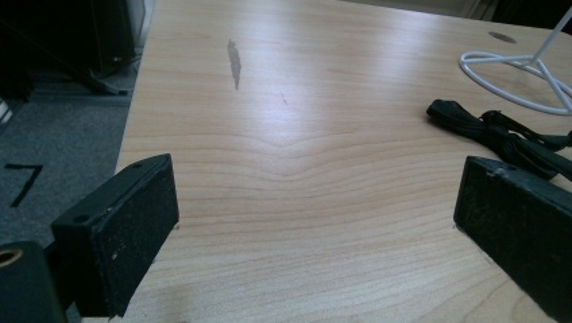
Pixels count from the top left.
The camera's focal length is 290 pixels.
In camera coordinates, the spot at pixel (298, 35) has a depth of 324 millimetres.
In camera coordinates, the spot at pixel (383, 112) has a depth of 237 millimetres.
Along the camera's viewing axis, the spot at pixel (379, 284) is 129 millimetres out.
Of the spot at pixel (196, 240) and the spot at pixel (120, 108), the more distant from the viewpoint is the spot at pixel (120, 108).
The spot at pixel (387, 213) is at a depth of 160 millimetres.
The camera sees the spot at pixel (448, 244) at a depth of 152 millimetres.
